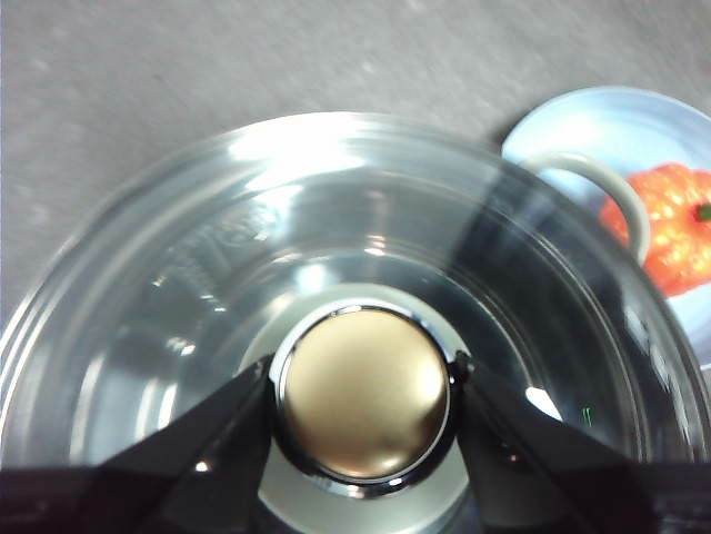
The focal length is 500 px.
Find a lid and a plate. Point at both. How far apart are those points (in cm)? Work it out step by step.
Lid: pixel (287, 217), depth: about 22.4 cm
Plate: pixel (630, 128), depth: about 37.8 cm
Offset across the image: about 24.6 cm
Depth offset = 37.8 - 22.4 = 15.4 cm
Distance = sqrt(offset across the image^2 + depth offset^2) = sqrt(24.6^2 + 15.4^2) = 29.0 cm
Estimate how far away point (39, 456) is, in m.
0.176
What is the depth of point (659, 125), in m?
0.374
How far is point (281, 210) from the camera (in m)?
0.221
